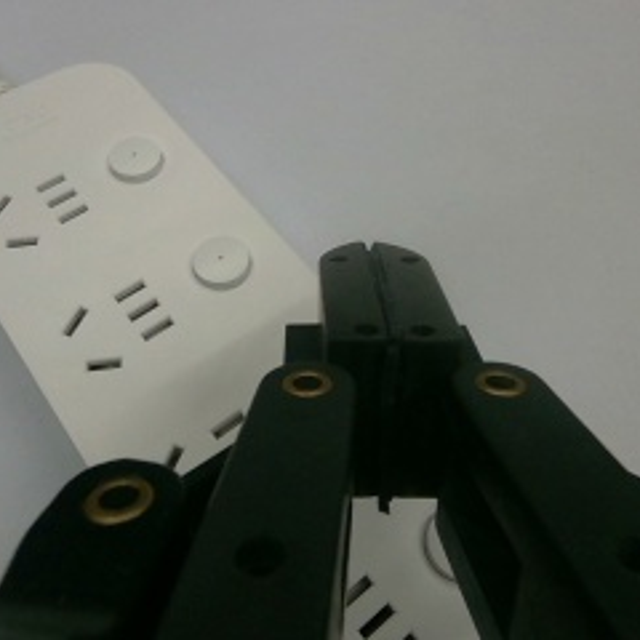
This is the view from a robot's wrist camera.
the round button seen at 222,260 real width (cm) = 1.4
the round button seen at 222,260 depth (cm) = 14.4
